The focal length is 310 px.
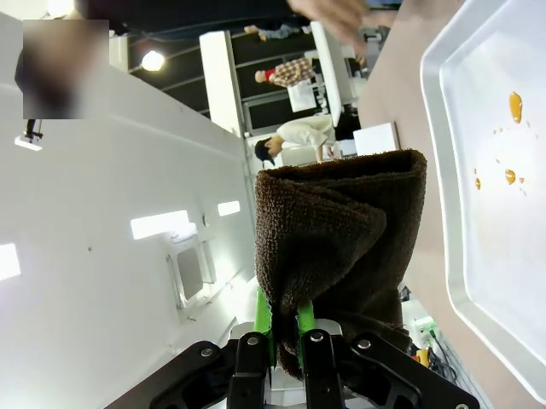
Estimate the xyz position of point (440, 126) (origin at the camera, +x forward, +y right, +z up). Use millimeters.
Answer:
(374, 231, 117)

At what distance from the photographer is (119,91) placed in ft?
8.120

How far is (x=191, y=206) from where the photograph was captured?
11.680 ft

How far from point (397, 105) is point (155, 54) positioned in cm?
534.0

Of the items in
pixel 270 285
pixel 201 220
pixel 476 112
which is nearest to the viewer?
pixel 270 285

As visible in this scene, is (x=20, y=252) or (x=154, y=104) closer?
(x=20, y=252)

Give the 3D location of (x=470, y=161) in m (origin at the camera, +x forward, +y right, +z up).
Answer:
(0.332, 0.248, 0.063)

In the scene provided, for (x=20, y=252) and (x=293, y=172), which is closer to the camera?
(x=293, y=172)

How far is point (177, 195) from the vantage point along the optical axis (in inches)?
128.93

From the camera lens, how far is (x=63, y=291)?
164.0 centimetres

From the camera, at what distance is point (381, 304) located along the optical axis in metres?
0.141

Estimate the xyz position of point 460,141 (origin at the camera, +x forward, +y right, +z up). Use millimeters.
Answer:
(348, 245, 92)

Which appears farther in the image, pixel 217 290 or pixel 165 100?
pixel 217 290

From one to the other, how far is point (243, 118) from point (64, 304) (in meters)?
5.307

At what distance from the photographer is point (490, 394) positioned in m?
0.294

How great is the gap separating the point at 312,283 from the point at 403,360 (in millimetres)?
50

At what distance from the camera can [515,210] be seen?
0.245 meters

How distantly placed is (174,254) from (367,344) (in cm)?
312.9

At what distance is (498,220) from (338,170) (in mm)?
277

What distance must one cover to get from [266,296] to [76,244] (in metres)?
2.172

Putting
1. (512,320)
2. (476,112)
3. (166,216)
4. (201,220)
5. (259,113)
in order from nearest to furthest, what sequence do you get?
(512,320) → (476,112) → (166,216) → (201,220) → (259,113)

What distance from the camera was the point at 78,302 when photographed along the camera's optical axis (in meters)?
1.749

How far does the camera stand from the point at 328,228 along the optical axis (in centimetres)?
11.7
